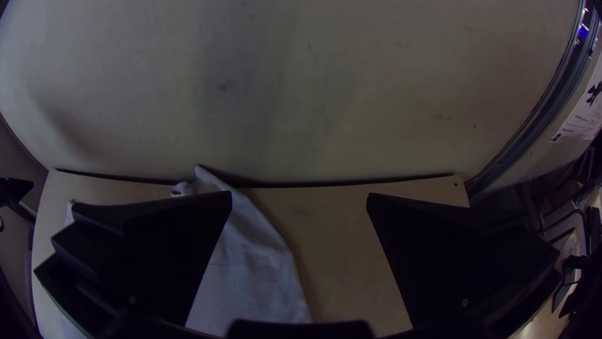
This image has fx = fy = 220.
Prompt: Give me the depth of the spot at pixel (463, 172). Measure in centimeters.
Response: It's roughly 35.3 cm from the lens.

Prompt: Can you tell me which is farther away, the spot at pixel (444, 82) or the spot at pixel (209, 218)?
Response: The spot at pixel (444, 82) is deeper.

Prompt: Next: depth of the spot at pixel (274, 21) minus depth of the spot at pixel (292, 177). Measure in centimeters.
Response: That's about -18.6 cm.

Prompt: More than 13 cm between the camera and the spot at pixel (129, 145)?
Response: Yes.

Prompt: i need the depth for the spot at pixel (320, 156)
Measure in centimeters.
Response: Its depth is about 29.5 cm.

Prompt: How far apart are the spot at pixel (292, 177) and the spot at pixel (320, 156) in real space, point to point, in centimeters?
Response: The distance is about 6.8 cm.

